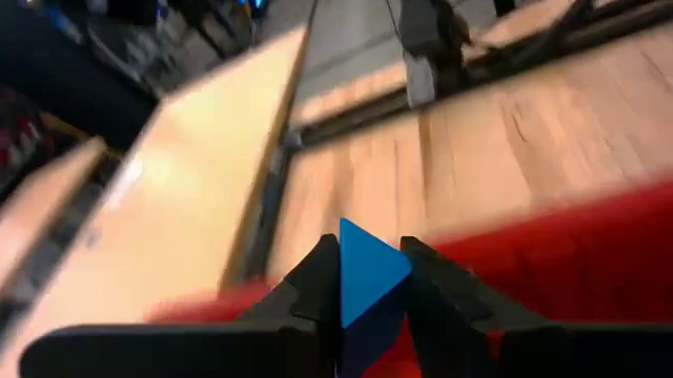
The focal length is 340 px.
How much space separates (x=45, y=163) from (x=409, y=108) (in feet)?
8.06

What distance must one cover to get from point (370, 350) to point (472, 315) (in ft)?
0.13

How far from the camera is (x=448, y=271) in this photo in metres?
0.08

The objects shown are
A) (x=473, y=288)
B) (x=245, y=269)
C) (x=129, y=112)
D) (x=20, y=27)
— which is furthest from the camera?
(x=129, y=112)

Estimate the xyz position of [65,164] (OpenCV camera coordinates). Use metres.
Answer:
(-1.357, -0.140, 1.672)

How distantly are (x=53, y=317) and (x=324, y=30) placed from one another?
295.1cm

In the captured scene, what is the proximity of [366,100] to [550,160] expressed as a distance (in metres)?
0.37

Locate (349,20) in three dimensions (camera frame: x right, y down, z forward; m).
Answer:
(0.090, -1.501, 2.955)

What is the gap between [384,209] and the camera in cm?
53.4

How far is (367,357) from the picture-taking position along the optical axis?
9.1 cm

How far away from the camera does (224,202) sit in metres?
0.72

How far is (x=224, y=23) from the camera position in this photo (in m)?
4.12

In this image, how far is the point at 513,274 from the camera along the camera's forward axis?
8.59 inches

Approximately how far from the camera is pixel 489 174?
0.47 m

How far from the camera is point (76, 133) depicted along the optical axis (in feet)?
7.52

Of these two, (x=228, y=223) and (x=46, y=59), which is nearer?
(x=228, y=223)

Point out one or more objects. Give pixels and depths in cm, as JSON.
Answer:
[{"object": "blue block", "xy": [367, 278], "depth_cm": 8.6}]

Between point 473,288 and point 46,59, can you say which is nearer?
point 473,288
